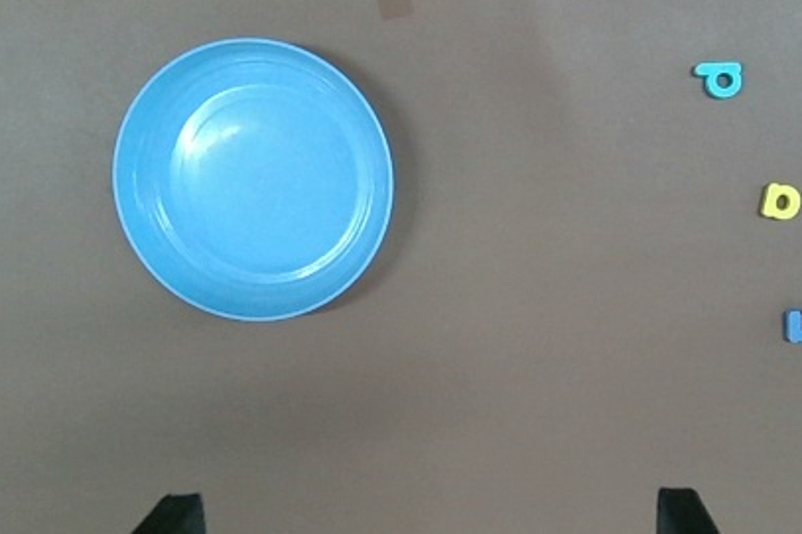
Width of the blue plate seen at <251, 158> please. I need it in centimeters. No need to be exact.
Approximately 20 cm.
